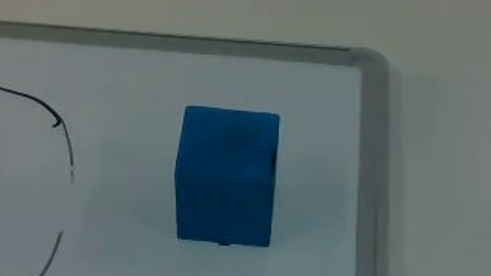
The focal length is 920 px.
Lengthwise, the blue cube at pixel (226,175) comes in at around 0.068 metres.
